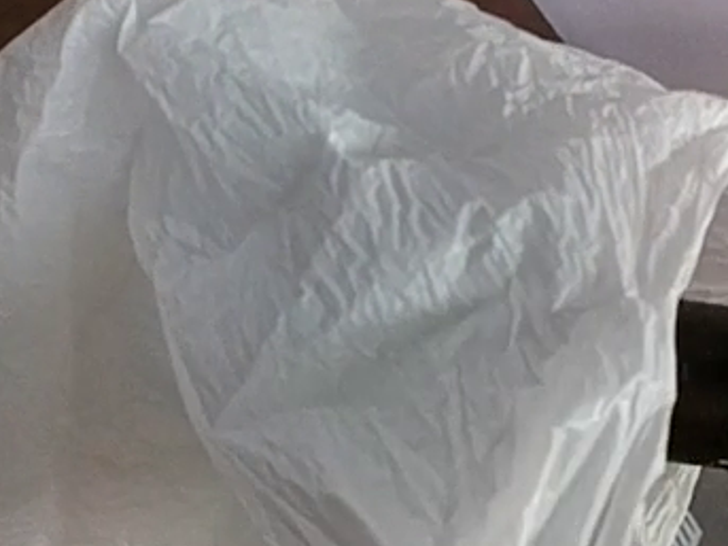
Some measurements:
Q1. how far apart the spot at pixel (x=215, y=145) and the spot at pixel (x=400, y=277)
(Unit: centimeters)
A1. 5.0 centimetres

Q2. Please report the distance between the lens and the spot at pixel (x=410, y=370). (Unit: centimeters)
A2. 10.7 centimetres

Q3. The spot at pixel (x=525, y=425) — depth, in centimeters?
A3. 9.4 centimetres

Q4. Which one is deeper in the image, the spot at pixel (x=400, y=277) or the spot at pixel (x=544, y=536)?
A4. the spot at pixel (x=400, y=277)

